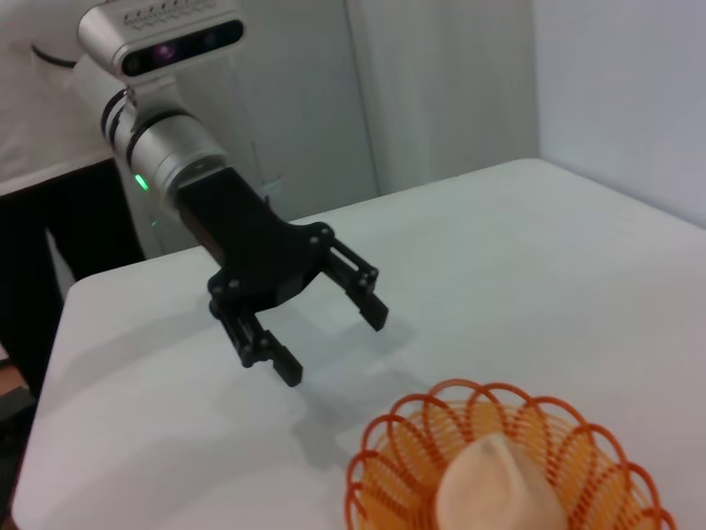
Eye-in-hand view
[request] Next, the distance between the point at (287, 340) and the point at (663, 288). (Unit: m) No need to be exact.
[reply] 0.32 m.
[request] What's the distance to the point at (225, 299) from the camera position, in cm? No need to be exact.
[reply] 39 cm.
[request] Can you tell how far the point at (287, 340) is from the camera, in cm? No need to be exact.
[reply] 59 cm.
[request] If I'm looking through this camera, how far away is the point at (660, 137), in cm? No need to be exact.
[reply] 68 cm.
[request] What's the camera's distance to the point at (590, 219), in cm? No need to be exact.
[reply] 72 cm.
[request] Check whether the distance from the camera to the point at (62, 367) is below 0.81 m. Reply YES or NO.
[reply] YES.
